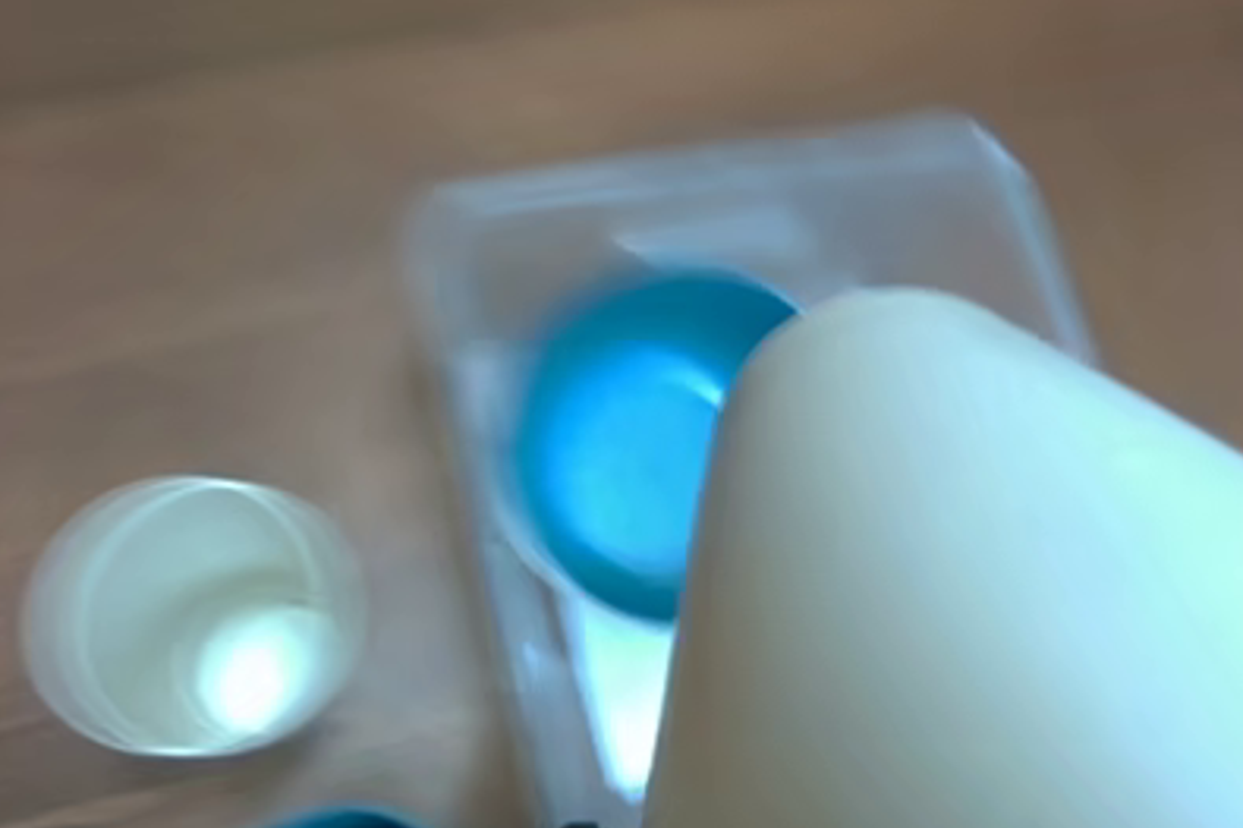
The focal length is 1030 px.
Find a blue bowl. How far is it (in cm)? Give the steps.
Position in the image: (652, 341)
Edge pixels: (570, 577), (690, 272)
Span in pixels = sqrt((690 - 570)^2 + (577 - 272)^2) = 328 px
Physical span: about 15.1 cm
Depth = focal length * physical span / span in pixels = 1030 * 15.1 / 328 = 47.4 cm
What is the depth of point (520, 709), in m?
0.501
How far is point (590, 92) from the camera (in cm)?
60.5
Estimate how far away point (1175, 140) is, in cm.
66.4
